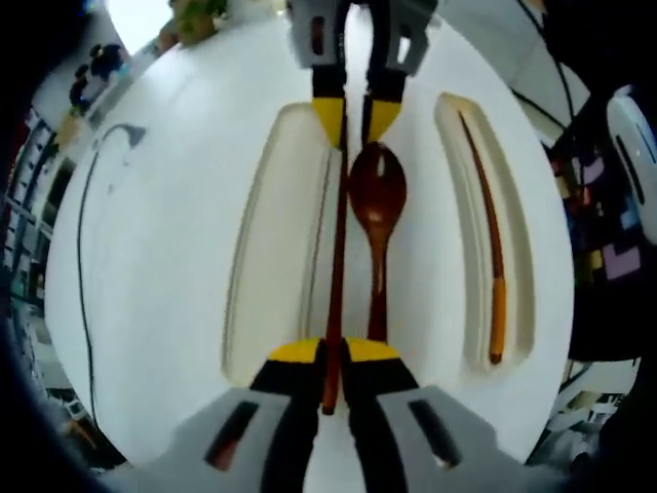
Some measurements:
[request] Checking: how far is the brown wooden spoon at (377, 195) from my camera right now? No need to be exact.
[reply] 5 inches
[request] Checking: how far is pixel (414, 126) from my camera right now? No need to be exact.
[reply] 7 inches
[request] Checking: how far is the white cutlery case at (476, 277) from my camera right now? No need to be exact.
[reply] 5 inches
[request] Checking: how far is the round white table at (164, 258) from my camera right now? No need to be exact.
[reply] 6 inches
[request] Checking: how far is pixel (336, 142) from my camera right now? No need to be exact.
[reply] 6 inches
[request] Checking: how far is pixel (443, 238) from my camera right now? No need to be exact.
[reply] 5 inches
